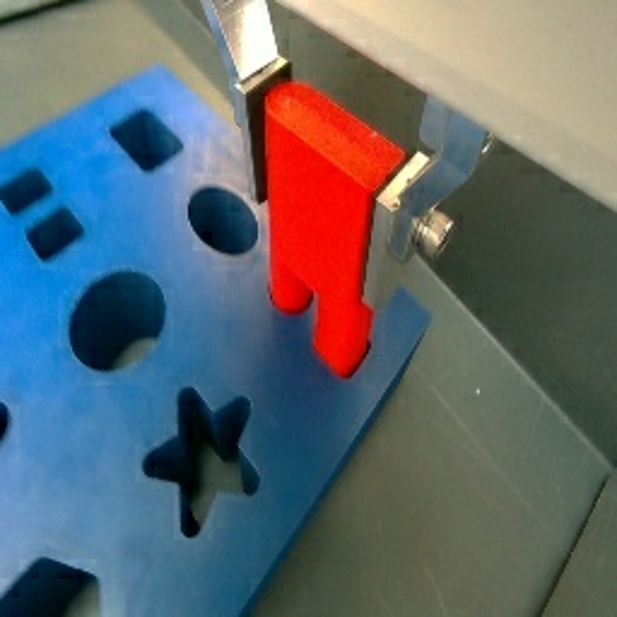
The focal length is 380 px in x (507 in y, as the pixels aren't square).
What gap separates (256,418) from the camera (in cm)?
15.9

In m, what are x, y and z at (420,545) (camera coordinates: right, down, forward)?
(0.060, 0.090, 0.189)

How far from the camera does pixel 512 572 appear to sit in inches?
7.39

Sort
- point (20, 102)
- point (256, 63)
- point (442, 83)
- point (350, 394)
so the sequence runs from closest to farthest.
point (442, 83) → point (256, 63) → point (350, 394) → point (20, 102)

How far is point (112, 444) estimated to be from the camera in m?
0.149

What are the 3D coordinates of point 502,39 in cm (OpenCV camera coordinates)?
(3.5, -3.5, 6.5)

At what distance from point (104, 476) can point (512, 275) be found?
0.234 meters

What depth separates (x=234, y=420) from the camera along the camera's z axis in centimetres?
17.1

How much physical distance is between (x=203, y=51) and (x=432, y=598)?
1.253 feet

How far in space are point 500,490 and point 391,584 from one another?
0.075m

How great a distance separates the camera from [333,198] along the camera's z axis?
0.383ft

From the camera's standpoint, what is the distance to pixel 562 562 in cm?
19.2

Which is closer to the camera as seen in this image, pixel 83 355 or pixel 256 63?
pixel 256 63

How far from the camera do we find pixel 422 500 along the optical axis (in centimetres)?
19.9

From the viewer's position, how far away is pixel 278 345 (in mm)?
175

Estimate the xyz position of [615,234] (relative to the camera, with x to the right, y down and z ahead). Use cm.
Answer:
(16.2, -2.8, 19.2)

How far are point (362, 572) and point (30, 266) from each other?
0.198m

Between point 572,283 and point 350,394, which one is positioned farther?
point 572,283

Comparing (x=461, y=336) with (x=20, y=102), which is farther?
(x=20, y=102)

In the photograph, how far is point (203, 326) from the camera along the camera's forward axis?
17.6 centimetres

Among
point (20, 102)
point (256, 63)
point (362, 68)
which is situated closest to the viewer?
point (256, 63)

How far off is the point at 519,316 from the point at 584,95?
7.89 inches

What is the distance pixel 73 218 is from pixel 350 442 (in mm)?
170
